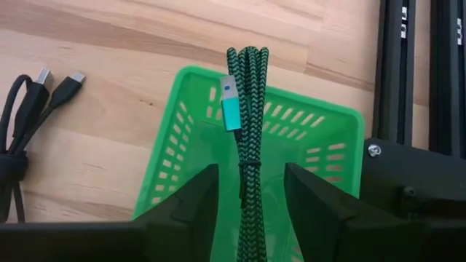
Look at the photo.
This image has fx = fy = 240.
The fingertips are 7.5 centimetres off the work surface.
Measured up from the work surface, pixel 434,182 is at 2.6 centimetres.
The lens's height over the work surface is 18.3 centimetres.
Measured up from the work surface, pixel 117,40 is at 0.0 centimetres.
